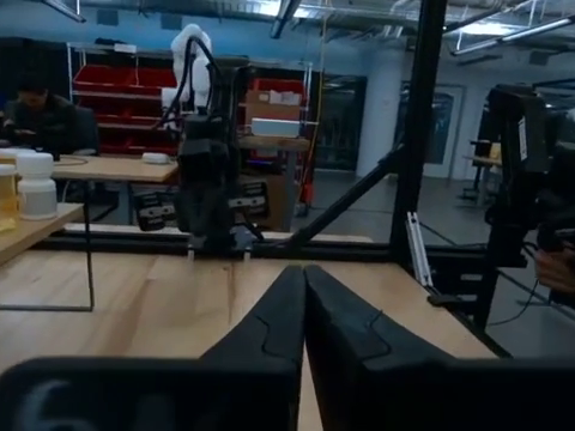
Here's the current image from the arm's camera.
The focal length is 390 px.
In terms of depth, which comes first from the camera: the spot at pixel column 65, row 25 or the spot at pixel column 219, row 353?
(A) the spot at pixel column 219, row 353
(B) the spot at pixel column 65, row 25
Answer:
A
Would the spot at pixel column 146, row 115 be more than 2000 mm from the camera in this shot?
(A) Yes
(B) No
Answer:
A
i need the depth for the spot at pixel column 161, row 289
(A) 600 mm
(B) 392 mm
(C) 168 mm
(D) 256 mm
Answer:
A
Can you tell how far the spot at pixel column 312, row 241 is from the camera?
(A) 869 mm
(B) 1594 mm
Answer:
A
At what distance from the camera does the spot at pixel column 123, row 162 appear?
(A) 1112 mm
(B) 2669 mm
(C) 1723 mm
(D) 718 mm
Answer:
B
